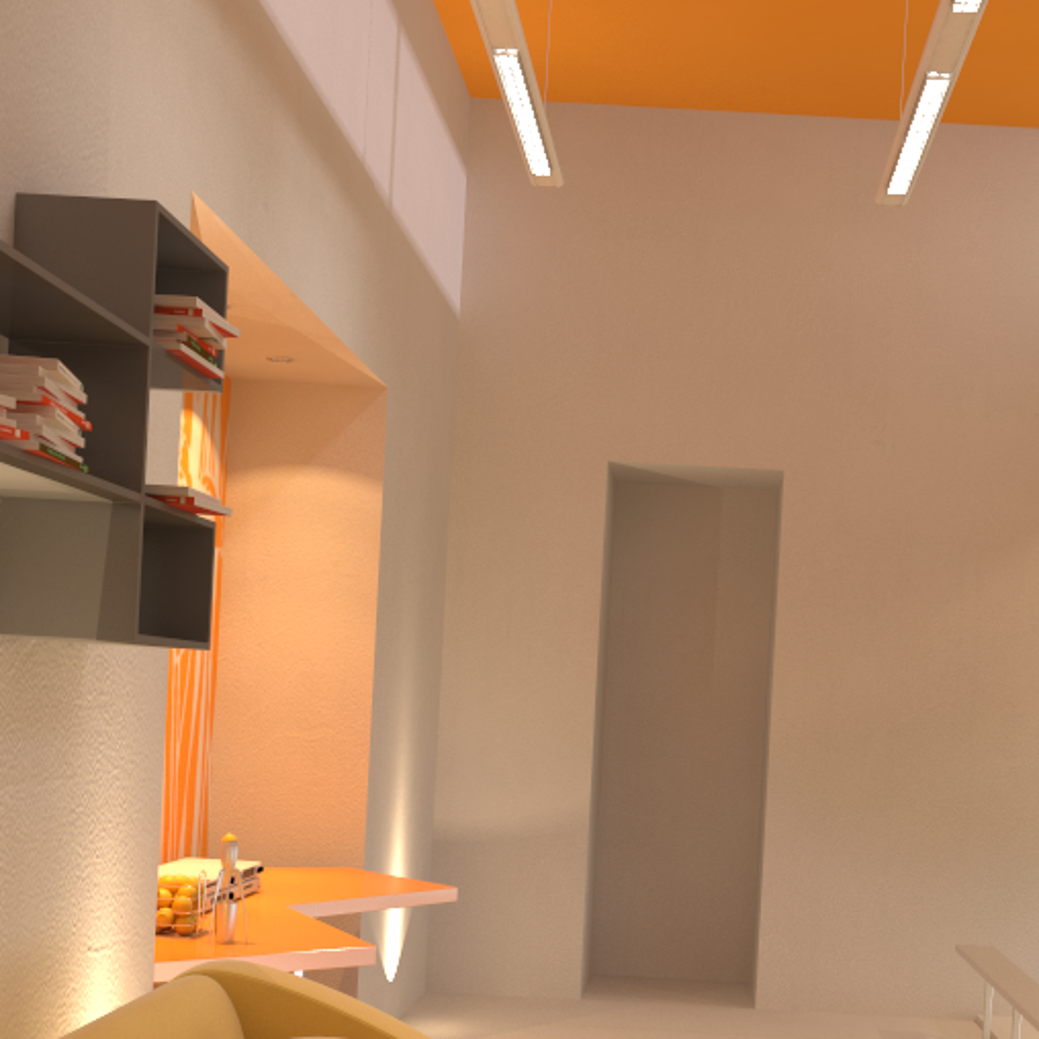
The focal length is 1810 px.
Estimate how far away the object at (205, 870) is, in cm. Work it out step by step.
Endpoints: (158, 866), (262, 870)
Real size ≈ 33.2 cm
Size in the image = √((262 − 158)² + (870 − 866)²) = 104 px
Distance from the camera = focal length × real size / size in the image = 1810 × 33.2 / 104 = 577.8 cm
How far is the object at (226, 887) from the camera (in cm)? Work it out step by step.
Endpoints: (227, 833), (229, 944)
Real size ≈ 29.2 cm
Size in the image = √((229 − 227)² + (944 − 833)²) = 111 px
Distance from the camera = focal length × real size / size in the image = 1810 × 29.2 / 111 = 476.1 cm
